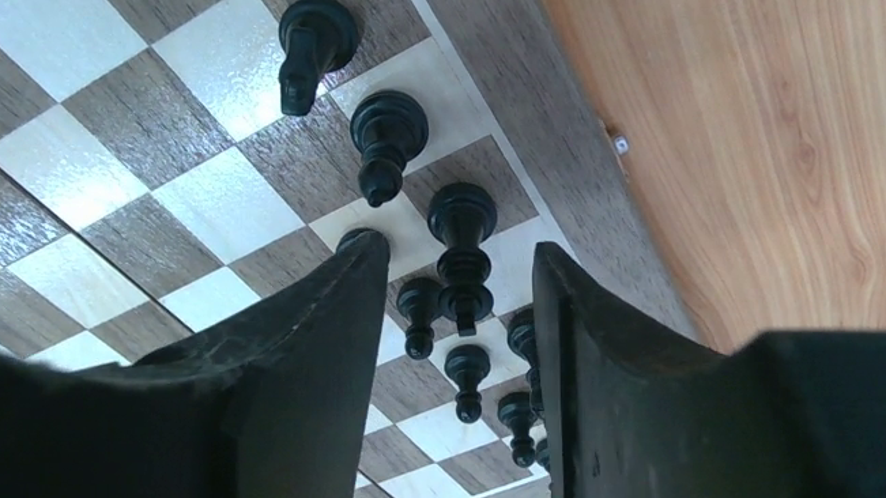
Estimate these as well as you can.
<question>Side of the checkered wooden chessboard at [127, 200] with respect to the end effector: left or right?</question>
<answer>left</answer>
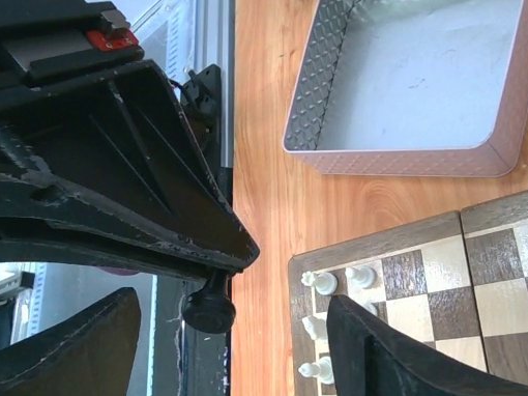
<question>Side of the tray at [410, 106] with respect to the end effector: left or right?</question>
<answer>right</answer>
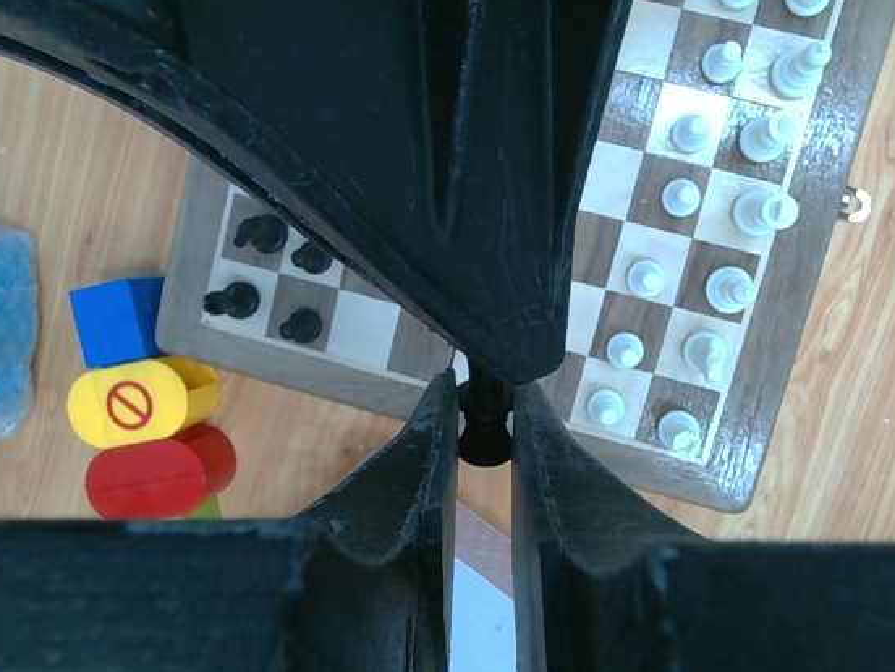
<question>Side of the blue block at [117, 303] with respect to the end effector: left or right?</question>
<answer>left</answer>
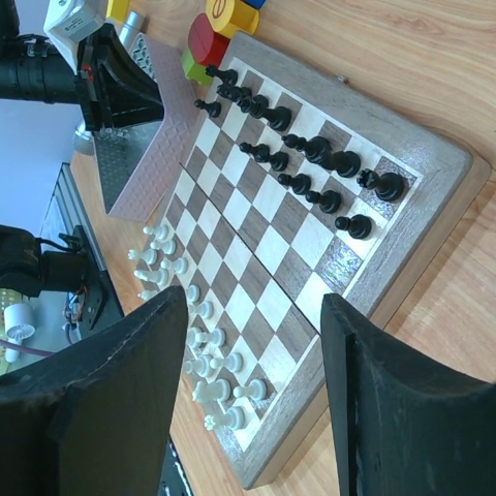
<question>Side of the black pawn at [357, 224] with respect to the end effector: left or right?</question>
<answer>right</answer>
